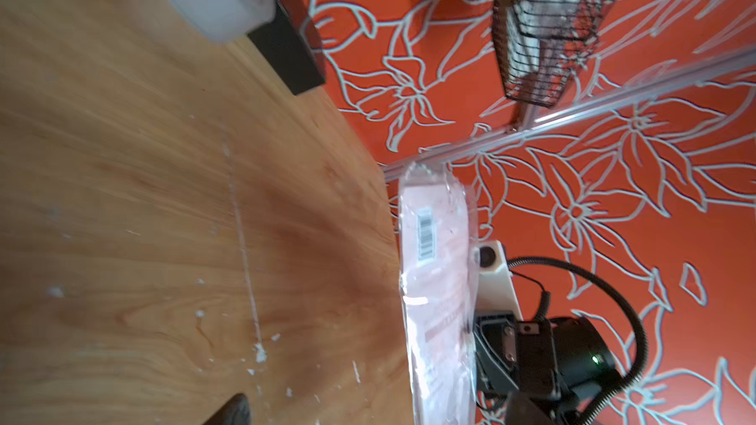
finger alignment to the barcode ... Right by 0.028 m / up by 0.022 m
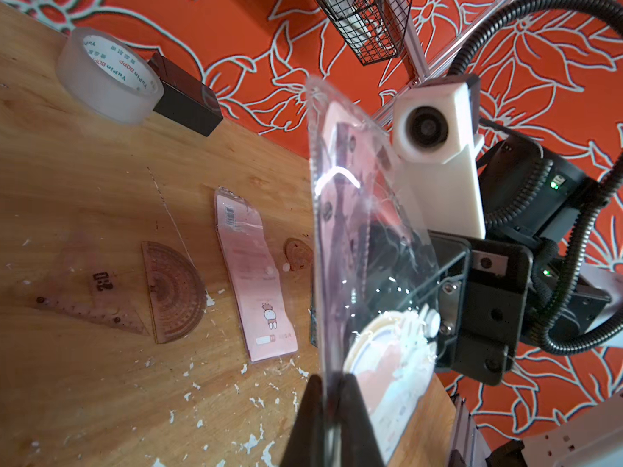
finger alignment to the tape roll ... Left by 0.251 m / up by 0.090 m
